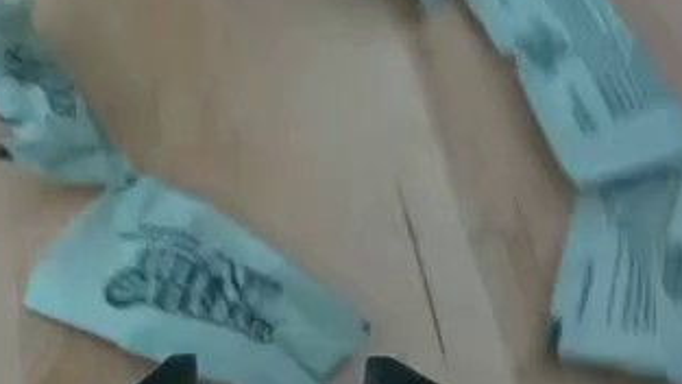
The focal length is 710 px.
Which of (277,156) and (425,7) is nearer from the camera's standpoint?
(277,156)

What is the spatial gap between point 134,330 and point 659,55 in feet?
0.441

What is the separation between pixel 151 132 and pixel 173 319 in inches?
1.75

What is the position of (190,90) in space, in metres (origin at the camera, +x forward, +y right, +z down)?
(0.154, -0.033, -0.022)

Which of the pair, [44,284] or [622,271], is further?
[622,271]

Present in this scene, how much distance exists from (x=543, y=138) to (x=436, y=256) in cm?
3.8

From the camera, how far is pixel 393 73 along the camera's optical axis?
0.539 ft

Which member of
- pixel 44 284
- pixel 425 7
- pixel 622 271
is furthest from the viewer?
pixel 425 7

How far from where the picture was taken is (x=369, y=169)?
0.152m

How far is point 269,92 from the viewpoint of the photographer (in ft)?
0.514

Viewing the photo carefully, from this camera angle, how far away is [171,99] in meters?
0.152

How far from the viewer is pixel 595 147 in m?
0.158

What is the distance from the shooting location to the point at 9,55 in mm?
142

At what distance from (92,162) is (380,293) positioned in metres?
0.063

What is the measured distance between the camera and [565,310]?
0.141 m

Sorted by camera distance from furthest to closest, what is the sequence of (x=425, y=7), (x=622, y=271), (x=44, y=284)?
(x=425, y=7), (x=622, y=271), (x=44, y=284)

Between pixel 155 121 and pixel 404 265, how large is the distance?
2.35 inches

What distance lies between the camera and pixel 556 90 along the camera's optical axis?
0.539ft

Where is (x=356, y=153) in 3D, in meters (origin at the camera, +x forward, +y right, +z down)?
(0.153, 0.003, -0.008)

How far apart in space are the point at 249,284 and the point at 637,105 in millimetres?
92

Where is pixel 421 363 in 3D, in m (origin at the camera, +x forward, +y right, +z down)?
(0.134, 0.015, 0.032)

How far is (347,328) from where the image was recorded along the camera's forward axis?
0.436ft
